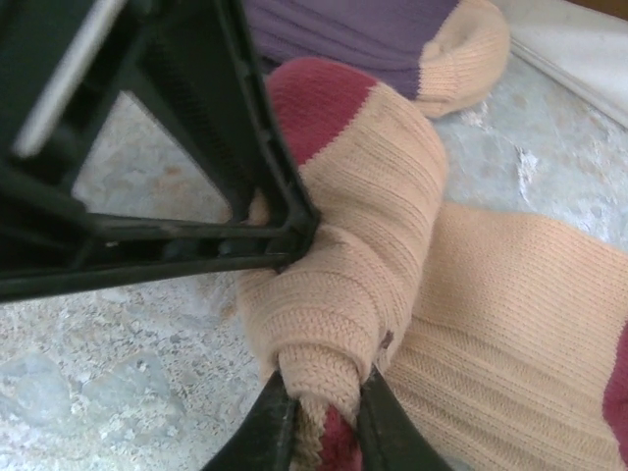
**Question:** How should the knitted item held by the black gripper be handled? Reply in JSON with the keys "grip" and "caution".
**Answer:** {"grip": "Pinch the soft fabric gently but firmly so it doesn't slip", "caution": "Avoid snagging or stretching the knit"}

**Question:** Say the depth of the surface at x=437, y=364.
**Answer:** 11.1 centimeters

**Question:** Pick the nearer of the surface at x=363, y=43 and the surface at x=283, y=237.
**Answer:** the surface at x=283, y=237

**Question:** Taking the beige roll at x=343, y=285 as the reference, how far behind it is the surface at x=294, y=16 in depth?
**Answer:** 7.6 centimeters

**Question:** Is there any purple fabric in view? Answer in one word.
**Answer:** Yes

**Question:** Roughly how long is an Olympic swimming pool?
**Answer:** 50 metres

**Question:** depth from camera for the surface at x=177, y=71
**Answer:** 7.1 centimeters

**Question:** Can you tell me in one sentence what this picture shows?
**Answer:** A black gripper is holding a bunched-up beige and dark red knitted item, which looks like a sock, above a mottled grey surface with more knitted pieces lying nearby.

